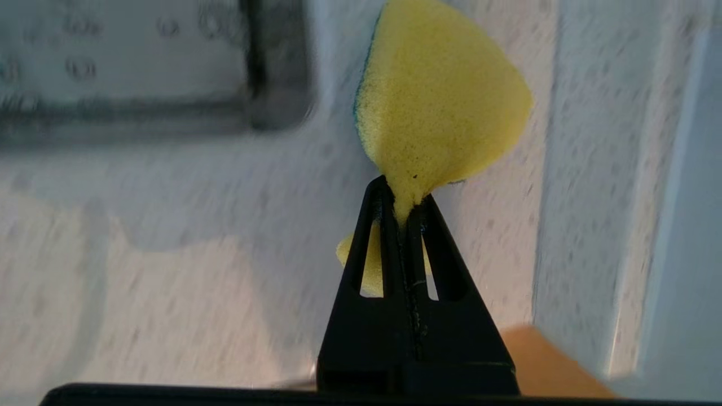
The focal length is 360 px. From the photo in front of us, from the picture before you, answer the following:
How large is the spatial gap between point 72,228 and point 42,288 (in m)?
0.022

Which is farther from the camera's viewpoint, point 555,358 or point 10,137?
point 555,358

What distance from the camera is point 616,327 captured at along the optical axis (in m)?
0.152

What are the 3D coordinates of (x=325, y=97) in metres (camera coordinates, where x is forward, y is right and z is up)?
(0.132, -0.014, 0.039)

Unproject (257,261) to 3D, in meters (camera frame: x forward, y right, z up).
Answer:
(0.136, -0.040, -0.020)

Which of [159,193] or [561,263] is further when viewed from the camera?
[561,263]

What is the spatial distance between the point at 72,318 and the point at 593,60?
20.9cm

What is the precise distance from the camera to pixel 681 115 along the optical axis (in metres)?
0.127

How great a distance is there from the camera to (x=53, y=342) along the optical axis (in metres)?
0.121

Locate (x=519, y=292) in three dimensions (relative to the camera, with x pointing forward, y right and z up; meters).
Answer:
(0.181, 0.076, -0.043)

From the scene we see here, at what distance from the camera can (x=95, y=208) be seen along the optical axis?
0.116m

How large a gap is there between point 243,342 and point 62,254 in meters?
0.068

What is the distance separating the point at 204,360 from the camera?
0.454 ft

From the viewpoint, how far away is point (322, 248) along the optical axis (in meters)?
0.143

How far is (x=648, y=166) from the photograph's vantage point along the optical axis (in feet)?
0.433

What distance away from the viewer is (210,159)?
0.124 meters

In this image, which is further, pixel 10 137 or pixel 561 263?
pixel 561 263

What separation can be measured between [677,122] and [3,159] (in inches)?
8.61

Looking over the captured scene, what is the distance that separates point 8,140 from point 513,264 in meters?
0.195

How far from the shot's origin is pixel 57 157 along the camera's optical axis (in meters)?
0.111

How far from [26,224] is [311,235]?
8.9cm
